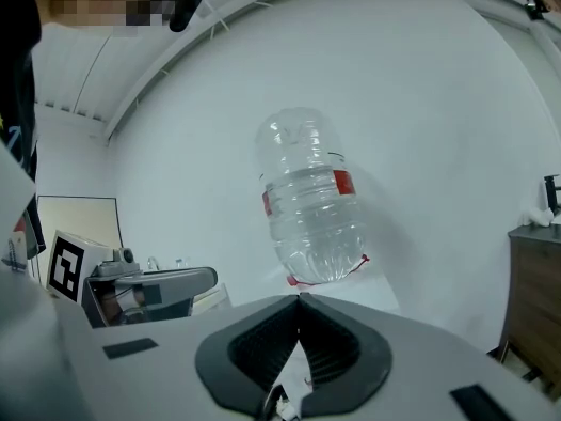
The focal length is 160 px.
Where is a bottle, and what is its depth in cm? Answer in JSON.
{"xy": [311, 202], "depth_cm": 33.4}
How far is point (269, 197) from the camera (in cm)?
36.4
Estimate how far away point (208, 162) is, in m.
0.738
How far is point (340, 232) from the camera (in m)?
0.330
